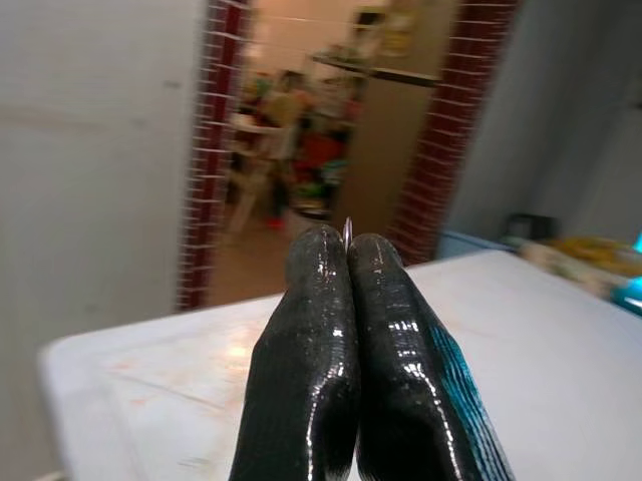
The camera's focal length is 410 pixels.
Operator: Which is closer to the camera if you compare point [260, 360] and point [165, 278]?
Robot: Point [260, 360]
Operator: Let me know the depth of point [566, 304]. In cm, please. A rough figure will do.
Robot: 77 centimetres
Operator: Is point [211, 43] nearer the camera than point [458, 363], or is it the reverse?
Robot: Point [458, 363]
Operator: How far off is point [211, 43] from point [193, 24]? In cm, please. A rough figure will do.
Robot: 4 centimetres
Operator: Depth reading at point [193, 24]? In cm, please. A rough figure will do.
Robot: 74 centimetres
